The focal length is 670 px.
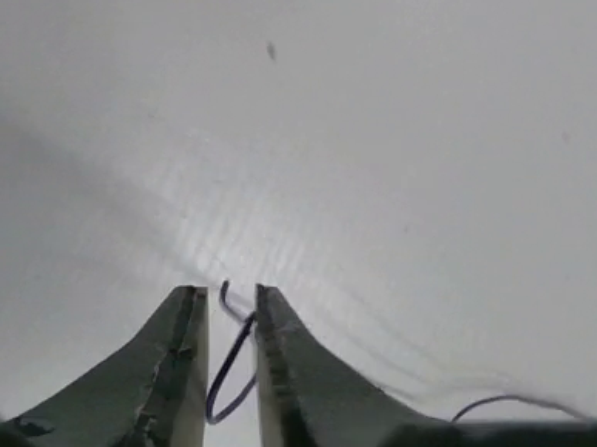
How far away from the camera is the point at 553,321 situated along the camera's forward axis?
310mm

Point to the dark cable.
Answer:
(230, 358)

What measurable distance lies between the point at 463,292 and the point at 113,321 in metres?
0.149

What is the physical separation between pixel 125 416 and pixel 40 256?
0.591 ft

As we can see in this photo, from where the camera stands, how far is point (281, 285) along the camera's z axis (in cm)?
26.9

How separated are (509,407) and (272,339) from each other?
0.232 metres

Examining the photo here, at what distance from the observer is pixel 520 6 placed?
11.39 inches

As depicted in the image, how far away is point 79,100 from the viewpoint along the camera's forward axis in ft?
0.779

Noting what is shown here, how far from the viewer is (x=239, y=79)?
255mm

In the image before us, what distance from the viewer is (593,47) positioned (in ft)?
0.993

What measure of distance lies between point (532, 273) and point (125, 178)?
0.183 m

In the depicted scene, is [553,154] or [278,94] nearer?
[278,94]

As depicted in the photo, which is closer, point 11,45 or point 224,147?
point 11,45

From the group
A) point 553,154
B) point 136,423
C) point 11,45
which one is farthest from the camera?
point 553,154

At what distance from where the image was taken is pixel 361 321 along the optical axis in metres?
0.281

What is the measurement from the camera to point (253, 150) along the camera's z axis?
0.851ft

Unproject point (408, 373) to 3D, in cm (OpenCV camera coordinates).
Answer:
(4.6, 6.4, 29.0)

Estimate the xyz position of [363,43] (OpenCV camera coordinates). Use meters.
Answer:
(0.025, -0.072, 0.269)
